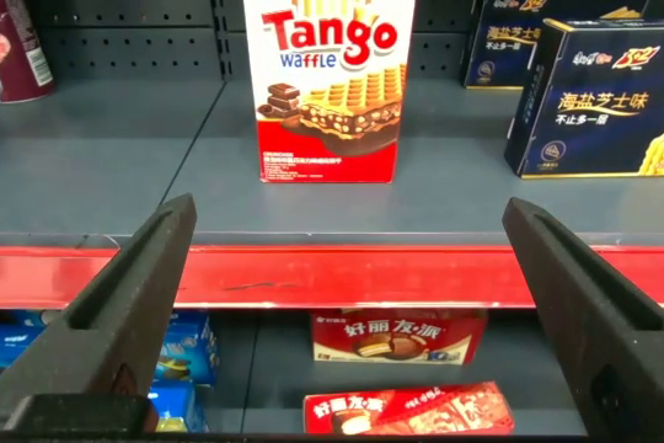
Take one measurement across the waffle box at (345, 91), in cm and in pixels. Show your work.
True size ≈ 9.4 cm
Edges: (253, 91), (403, 91)
Size in pixels = 403 - 253 = 150 px
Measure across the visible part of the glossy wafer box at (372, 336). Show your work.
True size ≈ 24.4 cm
Edges: (312, 336), (481, 336)
Size in pixels = 481 - 312 = 169 px
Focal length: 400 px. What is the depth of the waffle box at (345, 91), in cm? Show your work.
Depth = focal length · true size / size in pixels = 400 · 9.4 / 150 = 25.1 cm
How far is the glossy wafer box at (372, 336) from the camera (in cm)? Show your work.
Depth = focal length · true size / size in pixels = 400 · 24.4 / 169 = 57.8 cm
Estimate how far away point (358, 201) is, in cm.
27.5
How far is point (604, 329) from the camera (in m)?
0.078
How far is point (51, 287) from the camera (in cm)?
25.2
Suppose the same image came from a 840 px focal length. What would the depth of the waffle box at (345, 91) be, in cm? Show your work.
Depth = focal length · true size / size in pixels = 840 · 9.4 / 150 = 52.6 cm
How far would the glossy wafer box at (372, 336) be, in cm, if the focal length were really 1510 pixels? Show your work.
Depth = focal length · true size / size in pixels = 1510 · 24.4 / 169 = 218.0 cm
